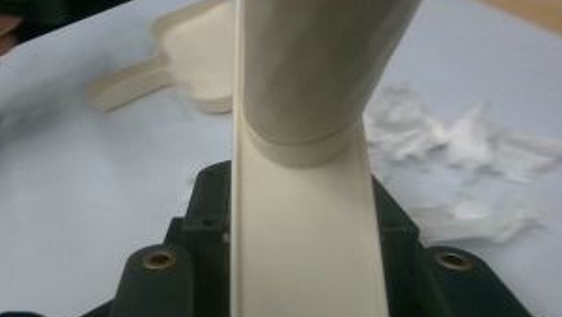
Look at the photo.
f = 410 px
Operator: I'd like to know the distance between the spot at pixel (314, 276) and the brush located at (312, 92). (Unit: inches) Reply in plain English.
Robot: approx 1.3 inches
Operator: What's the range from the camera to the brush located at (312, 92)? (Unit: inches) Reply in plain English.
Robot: Around 2.6 inches.
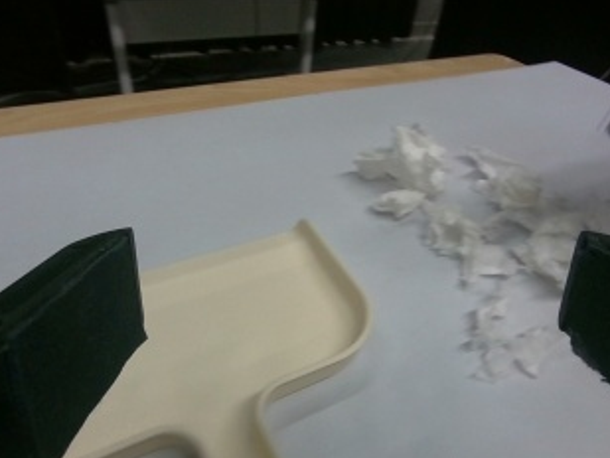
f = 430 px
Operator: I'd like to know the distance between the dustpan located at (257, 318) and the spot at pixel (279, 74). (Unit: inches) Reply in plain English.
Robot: approx 79.2 inches
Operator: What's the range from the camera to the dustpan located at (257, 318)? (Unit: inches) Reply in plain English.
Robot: Around 8.9 inches.
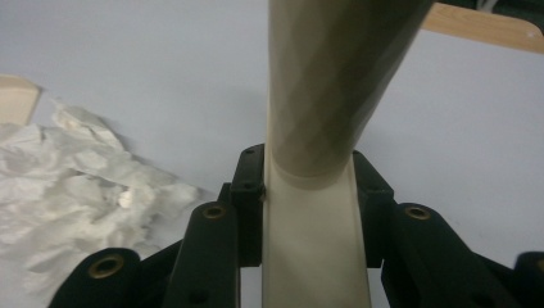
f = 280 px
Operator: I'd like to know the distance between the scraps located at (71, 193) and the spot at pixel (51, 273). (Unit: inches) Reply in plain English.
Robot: approx 1.7 inches
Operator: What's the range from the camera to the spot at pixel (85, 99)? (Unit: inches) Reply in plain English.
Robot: Around 9.3 inches.
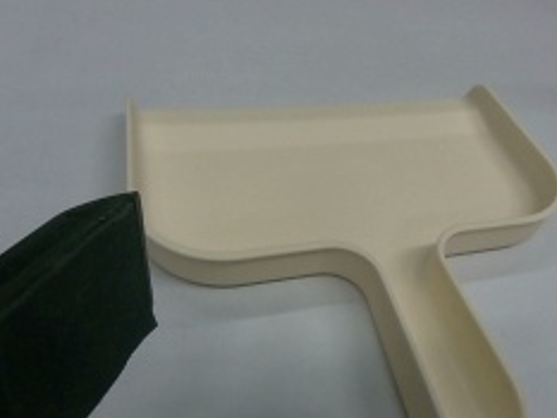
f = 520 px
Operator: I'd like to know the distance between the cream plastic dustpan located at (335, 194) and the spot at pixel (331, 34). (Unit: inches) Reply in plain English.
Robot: approx 5.6 inches
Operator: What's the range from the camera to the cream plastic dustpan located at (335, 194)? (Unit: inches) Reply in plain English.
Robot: Around 8.5 inches.
